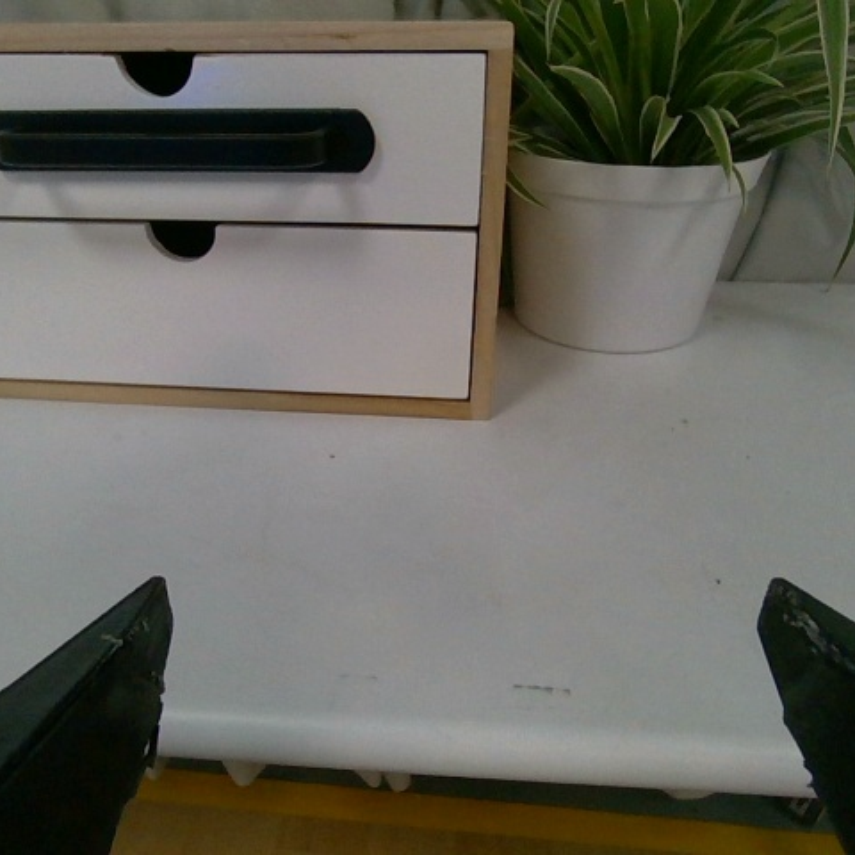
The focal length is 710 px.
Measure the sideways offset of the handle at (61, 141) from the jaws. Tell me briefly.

About 16.6 cm left, I think.

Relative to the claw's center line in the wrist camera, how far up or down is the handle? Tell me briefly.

It's 2.3 cm up.

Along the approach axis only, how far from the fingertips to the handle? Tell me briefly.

Estimated 28.4 cm.

